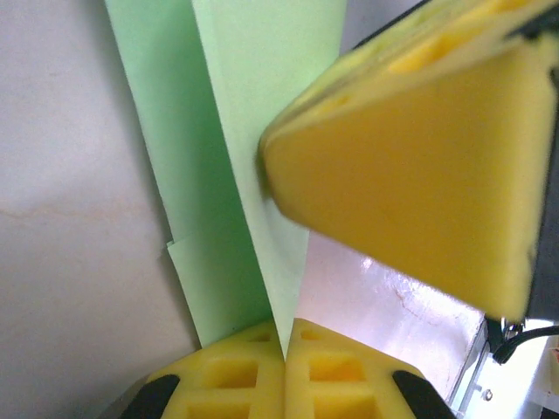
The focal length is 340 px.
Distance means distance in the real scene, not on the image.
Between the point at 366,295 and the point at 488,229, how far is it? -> Roughly 0.094 metres.
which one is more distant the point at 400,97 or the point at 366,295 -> The point at 366,295 sits farther back.
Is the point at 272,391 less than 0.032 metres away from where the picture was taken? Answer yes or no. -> no
